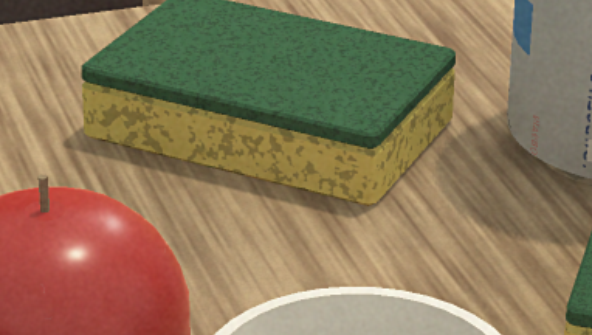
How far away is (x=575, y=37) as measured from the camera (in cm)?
67.2

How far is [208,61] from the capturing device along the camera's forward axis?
0.72 meters

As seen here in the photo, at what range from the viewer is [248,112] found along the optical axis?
0.69 metres

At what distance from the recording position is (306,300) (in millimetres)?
470

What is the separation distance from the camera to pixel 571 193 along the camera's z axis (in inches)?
27.37

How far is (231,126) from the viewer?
694mm

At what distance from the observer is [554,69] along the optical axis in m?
0.68

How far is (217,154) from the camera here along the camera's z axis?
0.70m
